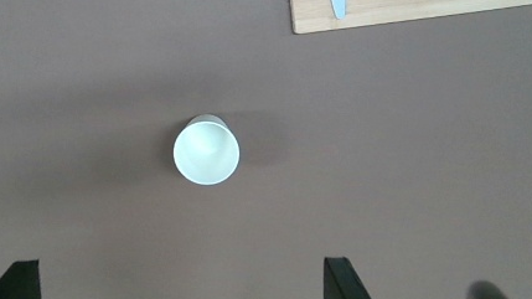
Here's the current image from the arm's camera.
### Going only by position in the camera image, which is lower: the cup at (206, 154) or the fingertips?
the fingertips

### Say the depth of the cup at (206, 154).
approx. 56.9 centimetres

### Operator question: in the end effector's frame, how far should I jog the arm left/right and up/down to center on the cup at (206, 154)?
0.6 centimetres to the right / 6.2 centimetres down

